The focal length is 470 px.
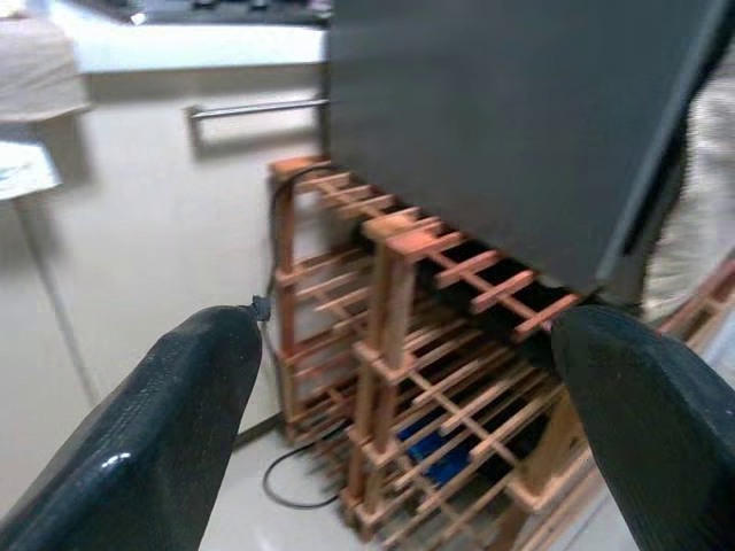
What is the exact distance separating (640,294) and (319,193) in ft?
1.266

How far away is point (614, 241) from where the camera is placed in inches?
14.81

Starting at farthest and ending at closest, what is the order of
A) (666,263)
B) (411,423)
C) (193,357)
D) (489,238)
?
(411,423) > (489,238) > (666,263) > (193,357)

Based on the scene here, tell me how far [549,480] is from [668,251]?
0.917 feet

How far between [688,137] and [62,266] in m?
0.612

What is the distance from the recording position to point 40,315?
540 millimetres

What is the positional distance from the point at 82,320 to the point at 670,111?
2.104ft

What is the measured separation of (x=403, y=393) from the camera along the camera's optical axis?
0.663m

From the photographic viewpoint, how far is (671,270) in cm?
36.0

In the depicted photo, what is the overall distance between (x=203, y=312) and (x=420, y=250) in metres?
0.400

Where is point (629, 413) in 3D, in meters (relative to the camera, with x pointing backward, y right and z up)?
(-0.075, 0.042, -0.023)

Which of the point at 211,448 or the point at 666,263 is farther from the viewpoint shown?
the point at 666,263

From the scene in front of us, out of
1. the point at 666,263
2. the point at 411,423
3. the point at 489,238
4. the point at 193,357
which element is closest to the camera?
the point at 193,357

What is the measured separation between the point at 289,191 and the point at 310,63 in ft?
0.545

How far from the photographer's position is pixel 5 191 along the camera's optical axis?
16.82 inches

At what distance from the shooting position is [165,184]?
55.6 centimetres

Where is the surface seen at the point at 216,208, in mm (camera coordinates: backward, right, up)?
(-613, -205, 88)

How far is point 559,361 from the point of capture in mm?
100

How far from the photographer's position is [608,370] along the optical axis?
0.267ft

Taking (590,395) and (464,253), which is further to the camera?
(464,253)

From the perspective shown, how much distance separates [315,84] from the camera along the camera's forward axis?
616mm

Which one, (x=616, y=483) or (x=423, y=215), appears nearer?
(x=616, y=483)

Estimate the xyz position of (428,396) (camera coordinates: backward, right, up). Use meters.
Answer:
(-0.567, 0.069, -0.148)
